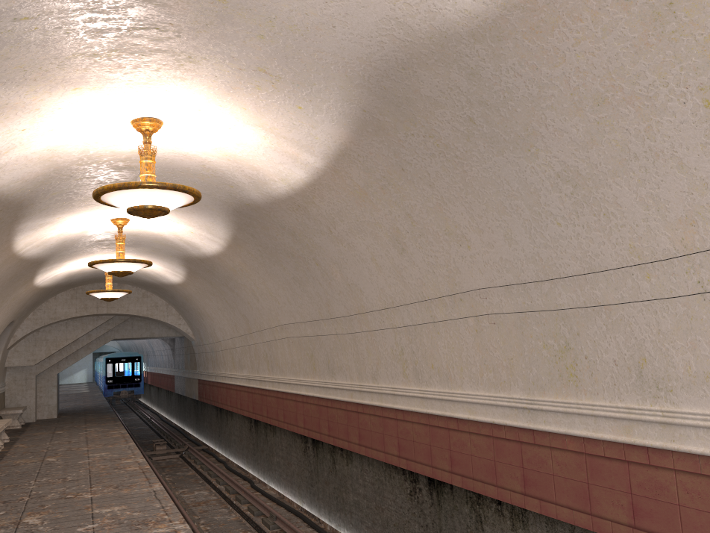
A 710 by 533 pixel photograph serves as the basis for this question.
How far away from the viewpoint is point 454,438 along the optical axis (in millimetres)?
6670

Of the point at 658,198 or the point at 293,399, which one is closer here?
the point at 658,198

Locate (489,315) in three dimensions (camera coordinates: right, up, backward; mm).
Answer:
(1193, -433, -5892)

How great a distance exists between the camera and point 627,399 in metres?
4.56

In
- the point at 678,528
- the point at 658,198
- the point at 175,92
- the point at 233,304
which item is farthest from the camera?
the point at 233,304

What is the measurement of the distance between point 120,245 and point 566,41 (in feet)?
28.5

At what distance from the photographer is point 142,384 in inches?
1469

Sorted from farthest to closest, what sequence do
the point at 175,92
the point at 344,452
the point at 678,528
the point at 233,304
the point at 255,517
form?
1. the point at 233,304
2. the point at 255,517
3. the point at 344,452
4. the point at 175,92
5. the point at 678,528

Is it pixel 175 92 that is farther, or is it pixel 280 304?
pixel 280 304

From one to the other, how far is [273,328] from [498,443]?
6.88 meters

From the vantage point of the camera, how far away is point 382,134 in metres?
5.50

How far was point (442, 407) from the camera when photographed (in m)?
6.85

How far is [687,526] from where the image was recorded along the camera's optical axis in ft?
13.6

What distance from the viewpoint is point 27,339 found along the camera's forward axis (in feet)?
63.7

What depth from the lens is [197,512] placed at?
12.2m

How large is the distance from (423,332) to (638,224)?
3.26 metres

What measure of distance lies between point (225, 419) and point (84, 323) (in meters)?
5.88

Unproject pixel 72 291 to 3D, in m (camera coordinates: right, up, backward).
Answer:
(-8.26, -0.73, -19.23)

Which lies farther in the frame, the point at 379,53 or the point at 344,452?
the point at 344,452

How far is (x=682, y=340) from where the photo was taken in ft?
13.4

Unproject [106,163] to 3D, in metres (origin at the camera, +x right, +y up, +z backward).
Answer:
(-2.87, 1.19, -7.58)

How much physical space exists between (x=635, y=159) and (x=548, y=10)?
1020mm

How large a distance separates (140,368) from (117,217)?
2870 cm
